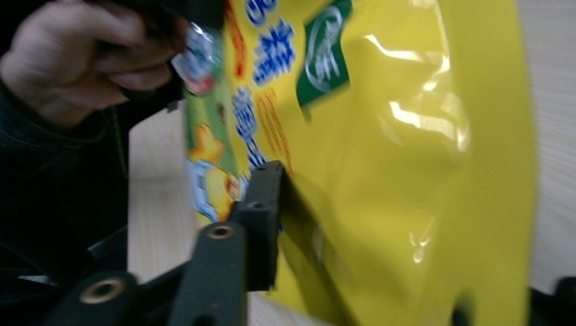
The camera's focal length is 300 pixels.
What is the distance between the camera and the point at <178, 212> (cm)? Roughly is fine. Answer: Close to 29 cm.
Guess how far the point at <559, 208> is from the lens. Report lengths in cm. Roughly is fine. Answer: Approximately 16 cm.
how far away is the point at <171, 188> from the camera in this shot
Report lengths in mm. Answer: 328 mm, roughly.
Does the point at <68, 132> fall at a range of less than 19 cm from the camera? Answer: nope
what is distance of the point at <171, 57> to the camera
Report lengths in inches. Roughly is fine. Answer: Around 8 in.
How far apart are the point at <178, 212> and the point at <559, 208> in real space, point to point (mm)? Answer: Around 287 mm, point to point.
